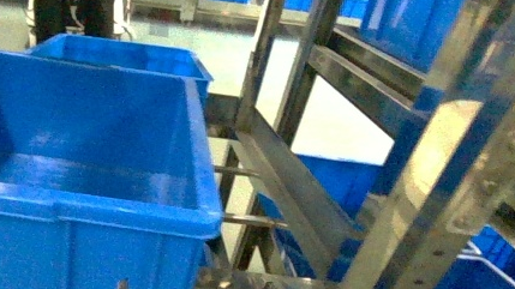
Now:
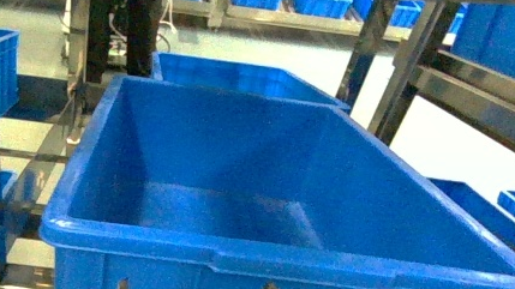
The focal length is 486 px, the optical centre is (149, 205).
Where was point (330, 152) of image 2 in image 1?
[178, 121]
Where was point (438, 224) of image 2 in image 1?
[189, 173]
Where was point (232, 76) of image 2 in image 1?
[140, 56]
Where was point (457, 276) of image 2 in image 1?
[124, 206]
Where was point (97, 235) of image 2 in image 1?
out of view
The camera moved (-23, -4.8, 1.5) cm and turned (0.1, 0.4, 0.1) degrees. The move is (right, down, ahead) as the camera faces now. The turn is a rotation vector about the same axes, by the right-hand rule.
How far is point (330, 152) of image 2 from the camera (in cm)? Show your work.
Same point in image 1: (178, 121)
Lens distortion: small
With the camera's turn undone = (178, 121) rotated by (-0.1, -0.4, -0.1) degrees = (174, 122)
Parallax in x = 174 - 330 = -156 px
Pixels from centre = 174 - 149 = 25 px
Depth = (focal length * move right - pixels from centre * move ahead) / parallax = (486 * (-23) - 25 * 1.5) / (-156) = (-11178 - 37.5) / (-156) = -11215.5 / (-156) = 71.9 cm
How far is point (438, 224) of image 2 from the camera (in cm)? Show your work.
Same point in image 1: (189, 173)
Lens distortion: small
With the camera's turn undone = (189, 173) rotated by (-0.1, -0.4, -0.1) degrees = (186, 174)
Parallax in x = 186 - 438 = -252 px
Pixels from centre = 186 - 149 = 37 px
Depth = (focal length * move right - pixels from centre * move ahead) / parallax = (486 * (-23) - 37 * 1.5) / (-252) = (-11178 - 55.5) / (-252) = -11233.5 / (-252) = 44.6 cm
